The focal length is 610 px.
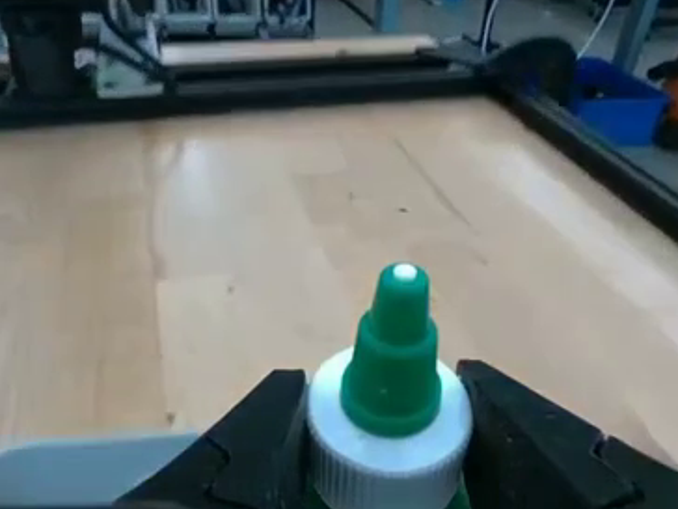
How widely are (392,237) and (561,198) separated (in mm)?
128

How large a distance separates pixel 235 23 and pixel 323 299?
1.830 metres

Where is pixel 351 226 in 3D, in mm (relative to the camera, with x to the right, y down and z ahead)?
(7, -16, 358)

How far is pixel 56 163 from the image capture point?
1.322ft

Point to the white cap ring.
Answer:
(386, 474)

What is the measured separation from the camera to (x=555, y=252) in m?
0.347

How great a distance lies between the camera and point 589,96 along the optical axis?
8.094ft

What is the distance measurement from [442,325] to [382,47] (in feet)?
1.297

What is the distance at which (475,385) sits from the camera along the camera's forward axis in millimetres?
94

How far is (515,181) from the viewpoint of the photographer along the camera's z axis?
16.37 inches

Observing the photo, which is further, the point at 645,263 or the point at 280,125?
the point at 280,125

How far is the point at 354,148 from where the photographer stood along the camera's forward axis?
443 millimetres

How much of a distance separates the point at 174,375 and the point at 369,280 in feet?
0.372

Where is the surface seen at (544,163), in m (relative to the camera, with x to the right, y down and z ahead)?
(0.149, -0.065, 0.442)

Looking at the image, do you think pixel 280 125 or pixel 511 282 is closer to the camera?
pixel 511 282

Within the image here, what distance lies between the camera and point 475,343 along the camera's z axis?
28.0 cm

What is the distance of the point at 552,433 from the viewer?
7.5cm

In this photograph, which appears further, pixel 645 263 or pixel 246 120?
pixel 246 120
